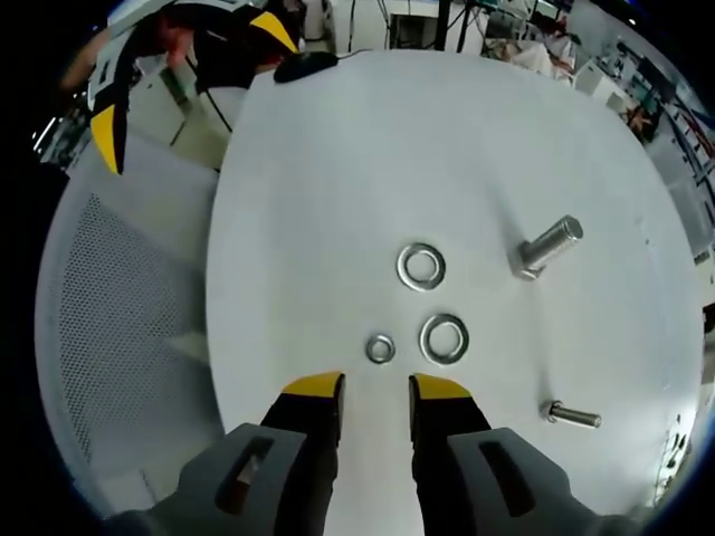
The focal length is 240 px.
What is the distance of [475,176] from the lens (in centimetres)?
19.0

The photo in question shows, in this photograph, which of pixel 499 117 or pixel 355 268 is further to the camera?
pixel 499 117

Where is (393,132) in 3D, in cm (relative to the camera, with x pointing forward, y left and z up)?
(21.1, -2.8, 14.4)

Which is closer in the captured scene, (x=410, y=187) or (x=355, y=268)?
(x=355, y=268)

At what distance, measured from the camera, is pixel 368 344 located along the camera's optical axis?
150 millimetres

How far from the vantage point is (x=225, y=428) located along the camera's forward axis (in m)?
0.131

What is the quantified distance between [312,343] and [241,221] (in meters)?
0.123

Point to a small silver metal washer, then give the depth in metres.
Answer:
(380, 348), 0.149 metres

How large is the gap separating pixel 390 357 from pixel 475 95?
1.153ft

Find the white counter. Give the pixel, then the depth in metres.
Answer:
(334, 166), 0.198 metres

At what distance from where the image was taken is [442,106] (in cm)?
22.8

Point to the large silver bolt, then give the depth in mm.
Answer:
[547,247], 123 mm

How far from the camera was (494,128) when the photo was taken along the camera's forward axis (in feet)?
0.703

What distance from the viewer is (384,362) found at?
0.146 metres

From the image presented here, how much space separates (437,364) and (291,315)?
0.345 ft

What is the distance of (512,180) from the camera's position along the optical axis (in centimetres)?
18.8

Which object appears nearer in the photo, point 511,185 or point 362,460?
point 362,460

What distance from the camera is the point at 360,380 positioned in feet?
0.469

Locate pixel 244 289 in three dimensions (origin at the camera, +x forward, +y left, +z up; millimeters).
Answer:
(166, 94, -13)

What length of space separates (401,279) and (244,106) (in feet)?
1.121

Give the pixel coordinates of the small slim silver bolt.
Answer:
(572, 415)
